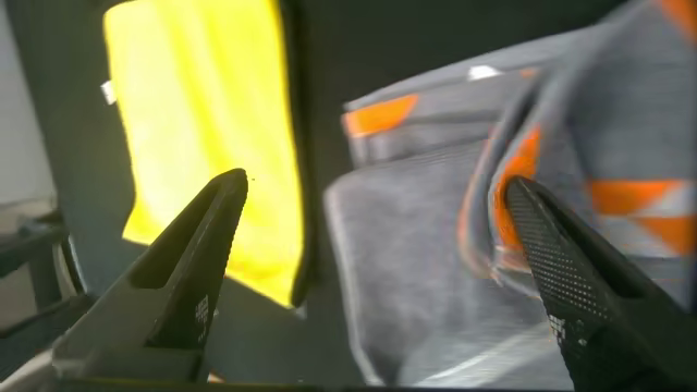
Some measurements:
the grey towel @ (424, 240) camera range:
220 mm.
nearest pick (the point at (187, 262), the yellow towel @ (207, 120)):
The point at (187, 262).
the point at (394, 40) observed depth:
221 mm.
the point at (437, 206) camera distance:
212 mm.
